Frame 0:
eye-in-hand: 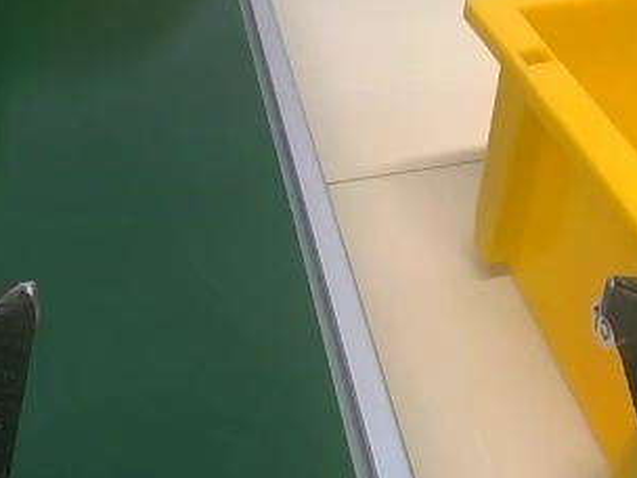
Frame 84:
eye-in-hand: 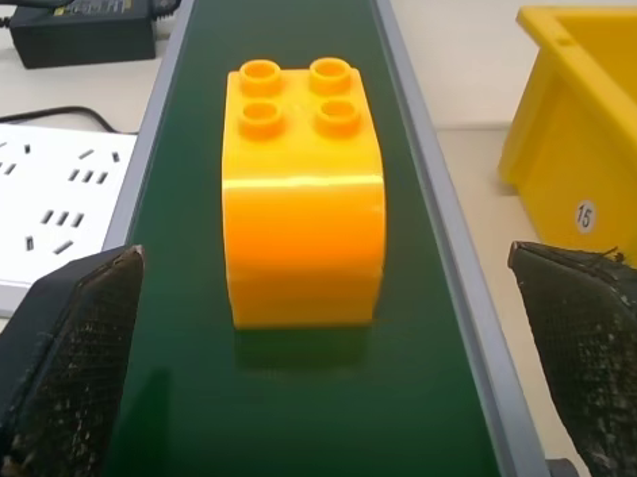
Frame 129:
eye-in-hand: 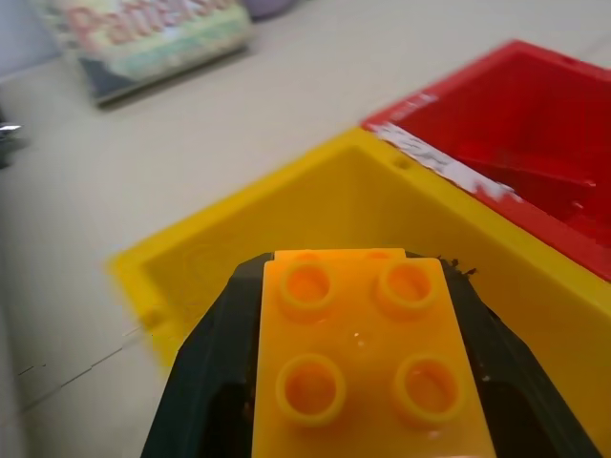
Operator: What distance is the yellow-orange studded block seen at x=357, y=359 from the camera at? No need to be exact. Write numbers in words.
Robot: six centimetres
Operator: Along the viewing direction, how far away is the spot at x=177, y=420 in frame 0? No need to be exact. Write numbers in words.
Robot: fifteen centimetres
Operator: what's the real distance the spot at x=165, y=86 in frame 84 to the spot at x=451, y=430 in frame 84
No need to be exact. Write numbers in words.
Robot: fifteen centimetres
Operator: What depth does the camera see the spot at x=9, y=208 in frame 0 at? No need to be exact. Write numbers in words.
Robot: nineteen centimetres
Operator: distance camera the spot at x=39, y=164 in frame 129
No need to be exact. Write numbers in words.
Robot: thirty-one centimetres
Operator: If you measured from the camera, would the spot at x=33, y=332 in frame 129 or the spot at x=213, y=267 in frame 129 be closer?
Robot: the spot at x=213, y=267 in frame 129
